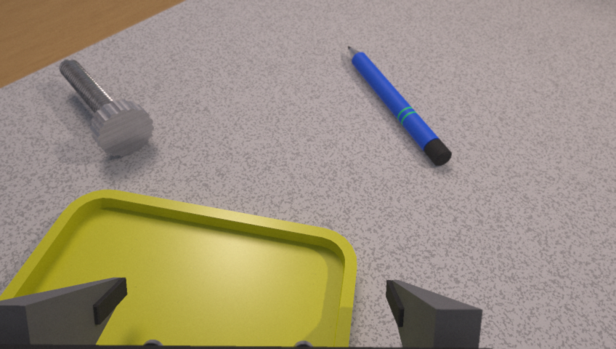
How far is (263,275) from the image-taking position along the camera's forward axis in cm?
16.4

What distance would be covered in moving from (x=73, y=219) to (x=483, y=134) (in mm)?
223

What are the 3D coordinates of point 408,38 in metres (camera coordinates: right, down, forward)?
(0.079, -0.106, 0.305)

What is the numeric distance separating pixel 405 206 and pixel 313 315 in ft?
0.245

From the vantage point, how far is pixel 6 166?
0.200 metres

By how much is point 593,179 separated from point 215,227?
0.670ft

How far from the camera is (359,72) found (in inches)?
10.43

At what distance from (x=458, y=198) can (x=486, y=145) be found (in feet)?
0.161

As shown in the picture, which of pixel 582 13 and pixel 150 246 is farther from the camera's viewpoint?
pixel 582 13

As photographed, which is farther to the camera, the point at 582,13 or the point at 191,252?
the point at 582,13

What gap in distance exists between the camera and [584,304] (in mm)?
167

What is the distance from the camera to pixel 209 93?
0.248 meters

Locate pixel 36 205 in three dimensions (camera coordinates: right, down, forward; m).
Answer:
(-0.129, 0.015, 0.185)

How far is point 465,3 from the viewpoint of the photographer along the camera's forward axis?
1.150ft

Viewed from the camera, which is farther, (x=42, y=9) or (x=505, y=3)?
(x=42, y=9)

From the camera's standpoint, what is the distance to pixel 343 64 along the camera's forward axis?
0.277m

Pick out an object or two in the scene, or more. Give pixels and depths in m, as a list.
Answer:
- pen (401, 109): 0.232 m
- bolt (115, 118): 0.190 m

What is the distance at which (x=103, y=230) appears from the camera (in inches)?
6.89
